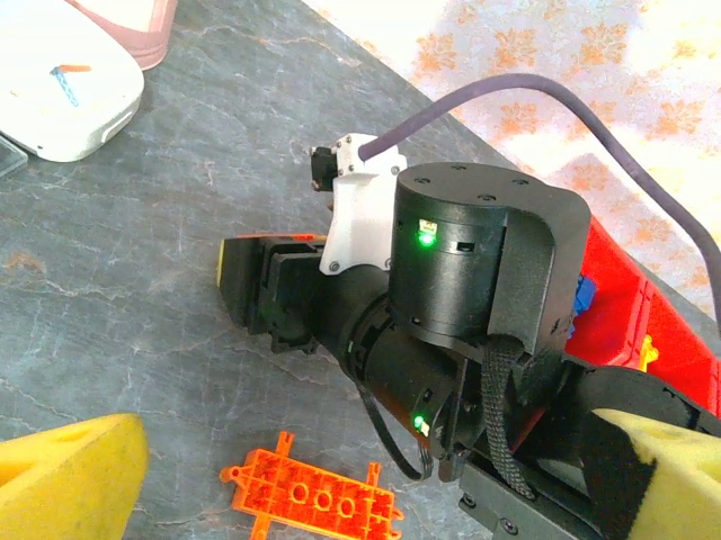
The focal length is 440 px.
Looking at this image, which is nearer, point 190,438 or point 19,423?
point 19,423

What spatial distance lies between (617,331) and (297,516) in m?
0.343

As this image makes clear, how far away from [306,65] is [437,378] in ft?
1.311

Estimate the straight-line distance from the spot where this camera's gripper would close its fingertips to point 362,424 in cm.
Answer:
23.8

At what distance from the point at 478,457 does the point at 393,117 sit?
1.390 ft

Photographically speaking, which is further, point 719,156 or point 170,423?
point 719,156

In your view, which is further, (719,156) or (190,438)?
(719,156)

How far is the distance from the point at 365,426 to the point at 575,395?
17.7 cm

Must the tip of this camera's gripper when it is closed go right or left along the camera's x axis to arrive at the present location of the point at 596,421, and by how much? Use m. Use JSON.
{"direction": "right", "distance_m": 0.046}

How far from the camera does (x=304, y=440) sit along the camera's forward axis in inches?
11.48

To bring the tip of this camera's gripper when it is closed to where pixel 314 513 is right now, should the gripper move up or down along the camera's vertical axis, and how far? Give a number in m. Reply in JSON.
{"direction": "down", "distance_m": 0.108}

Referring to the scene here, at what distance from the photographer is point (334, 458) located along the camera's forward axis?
0.297 m

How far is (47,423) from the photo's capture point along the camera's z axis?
22.6cm

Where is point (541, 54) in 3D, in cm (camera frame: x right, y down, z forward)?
(22.4, -26.1, 52.8)

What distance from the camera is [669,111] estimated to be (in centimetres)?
54.1

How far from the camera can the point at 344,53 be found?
1.695 ft

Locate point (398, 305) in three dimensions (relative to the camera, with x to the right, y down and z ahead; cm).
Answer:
(1.7, 1.4, 17.8)

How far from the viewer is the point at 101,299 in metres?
0.266

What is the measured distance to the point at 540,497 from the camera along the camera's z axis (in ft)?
0.482

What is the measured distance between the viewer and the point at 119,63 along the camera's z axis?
30.0cm

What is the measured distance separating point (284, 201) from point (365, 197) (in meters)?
0.148

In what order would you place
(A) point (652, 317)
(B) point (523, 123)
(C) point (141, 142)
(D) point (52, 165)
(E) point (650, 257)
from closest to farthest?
(D) point (52, 165)
(C) point (141, 142)
(A) point (652, 317)
(B) point (523, 123)
(E) point (650, 257)

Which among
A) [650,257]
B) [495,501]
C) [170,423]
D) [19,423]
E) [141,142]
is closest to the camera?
[495,501]

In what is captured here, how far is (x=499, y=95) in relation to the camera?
0.576m

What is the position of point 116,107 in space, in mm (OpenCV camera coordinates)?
(-156, -107, 288)

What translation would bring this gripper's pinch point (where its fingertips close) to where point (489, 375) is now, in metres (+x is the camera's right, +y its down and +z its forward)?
(0.045, 0.001, 0.058)

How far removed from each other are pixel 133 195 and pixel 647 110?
0.591 metres
